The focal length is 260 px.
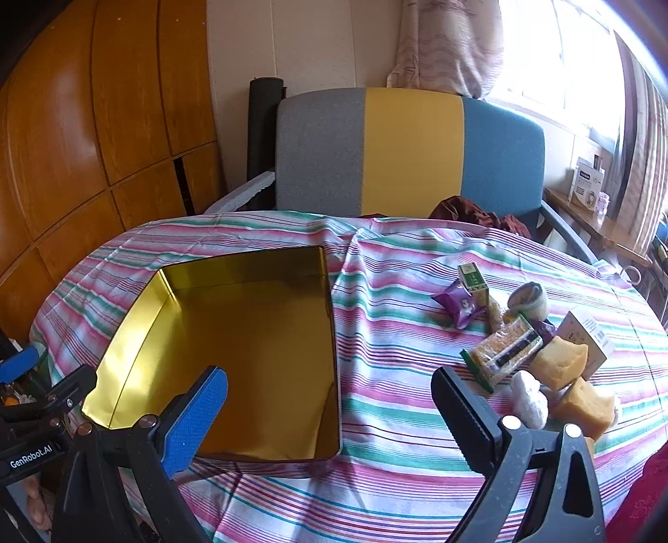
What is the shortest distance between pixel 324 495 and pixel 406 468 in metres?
0.072

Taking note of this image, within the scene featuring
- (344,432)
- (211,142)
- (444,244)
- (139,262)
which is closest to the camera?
(344,432)

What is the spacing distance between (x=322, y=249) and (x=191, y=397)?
0.951ft

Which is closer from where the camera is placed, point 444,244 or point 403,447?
point 403,447

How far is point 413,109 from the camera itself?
0.736 meters

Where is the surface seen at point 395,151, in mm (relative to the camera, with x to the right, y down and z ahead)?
(249, -519, 824)

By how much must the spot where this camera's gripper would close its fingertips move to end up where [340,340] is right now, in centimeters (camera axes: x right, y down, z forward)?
(1.3, 1.8, 16.0)

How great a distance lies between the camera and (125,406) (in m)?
0.217

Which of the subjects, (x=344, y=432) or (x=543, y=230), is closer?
(x=344, y=432)

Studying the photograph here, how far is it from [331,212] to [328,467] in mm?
961

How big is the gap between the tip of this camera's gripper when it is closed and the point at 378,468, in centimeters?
12.6

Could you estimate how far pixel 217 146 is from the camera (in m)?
1.220

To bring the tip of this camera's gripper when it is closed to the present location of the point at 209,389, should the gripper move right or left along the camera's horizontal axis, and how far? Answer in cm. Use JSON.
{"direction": "left", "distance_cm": 5.0}

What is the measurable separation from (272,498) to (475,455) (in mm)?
179

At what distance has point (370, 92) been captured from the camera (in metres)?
0.758

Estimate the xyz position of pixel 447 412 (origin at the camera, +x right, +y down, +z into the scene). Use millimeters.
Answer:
(48, 49, 88)

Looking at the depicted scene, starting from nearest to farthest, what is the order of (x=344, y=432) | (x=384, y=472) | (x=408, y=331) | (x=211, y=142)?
(x=384, y=472)
(x=344, y=432)
(x=408, y=331)
(x=211, y=142)

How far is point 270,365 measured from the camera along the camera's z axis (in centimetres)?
27.2

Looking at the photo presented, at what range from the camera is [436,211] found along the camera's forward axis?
65.5cm

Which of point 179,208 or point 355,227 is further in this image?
point 179,208

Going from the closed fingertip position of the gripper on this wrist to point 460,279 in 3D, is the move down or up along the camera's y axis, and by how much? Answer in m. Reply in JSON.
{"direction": "up", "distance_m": 0.054}

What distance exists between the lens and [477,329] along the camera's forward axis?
0.294m

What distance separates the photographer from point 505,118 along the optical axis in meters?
0.633

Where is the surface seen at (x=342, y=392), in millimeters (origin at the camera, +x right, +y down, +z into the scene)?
(13, 97, 234)

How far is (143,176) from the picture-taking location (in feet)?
2.662

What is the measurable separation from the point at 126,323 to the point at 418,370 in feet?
1.212

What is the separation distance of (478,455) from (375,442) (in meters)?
0.152
